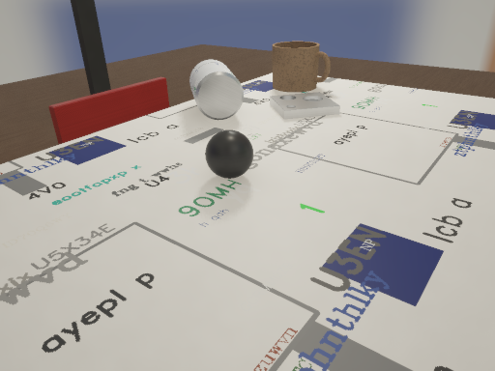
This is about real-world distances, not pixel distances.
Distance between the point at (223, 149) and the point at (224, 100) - 21.6 centimeters
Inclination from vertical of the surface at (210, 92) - 0 degrees
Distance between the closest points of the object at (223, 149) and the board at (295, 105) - 18.0 centimeters
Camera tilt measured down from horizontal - 28 degrees
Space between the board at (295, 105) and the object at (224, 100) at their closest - 6.0 centimeters
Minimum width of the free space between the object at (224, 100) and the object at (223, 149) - 16.6 centimeters
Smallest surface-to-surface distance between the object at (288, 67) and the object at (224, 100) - 10.5 centimeters
